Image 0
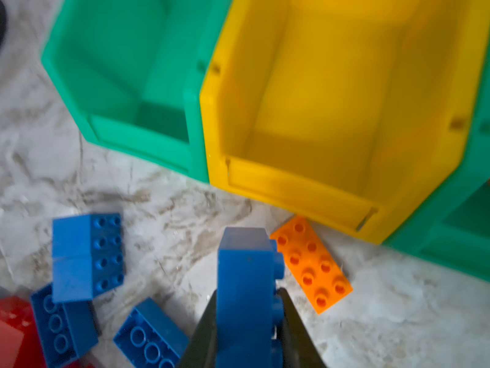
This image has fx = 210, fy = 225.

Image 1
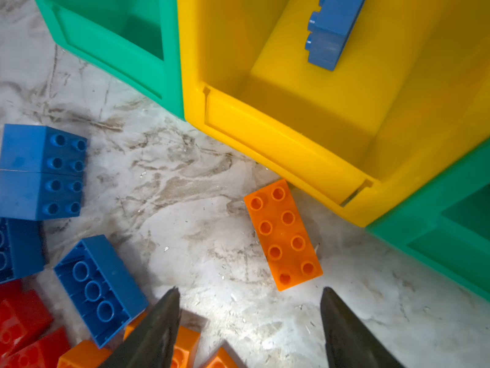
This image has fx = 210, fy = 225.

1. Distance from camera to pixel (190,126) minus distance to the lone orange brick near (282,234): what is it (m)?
0.026 m
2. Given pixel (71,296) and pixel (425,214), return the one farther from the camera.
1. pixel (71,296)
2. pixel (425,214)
1. pixel (71,296)
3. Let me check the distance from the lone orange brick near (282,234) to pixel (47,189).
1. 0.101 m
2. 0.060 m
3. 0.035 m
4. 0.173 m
4. 0.173 m
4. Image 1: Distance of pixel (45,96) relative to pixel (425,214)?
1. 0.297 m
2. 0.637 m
1. 0.297 m
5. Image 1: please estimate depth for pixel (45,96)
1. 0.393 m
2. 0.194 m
2. 0.194 m
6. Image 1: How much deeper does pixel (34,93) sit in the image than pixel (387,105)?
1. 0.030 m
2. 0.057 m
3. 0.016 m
2. 0.057 m
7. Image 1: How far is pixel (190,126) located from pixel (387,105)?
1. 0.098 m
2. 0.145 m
2. 0.145 m
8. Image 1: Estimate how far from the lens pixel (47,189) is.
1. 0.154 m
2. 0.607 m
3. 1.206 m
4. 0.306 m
1. 0.154 m
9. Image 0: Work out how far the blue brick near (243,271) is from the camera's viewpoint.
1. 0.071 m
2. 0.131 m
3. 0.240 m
1. 0.071 m
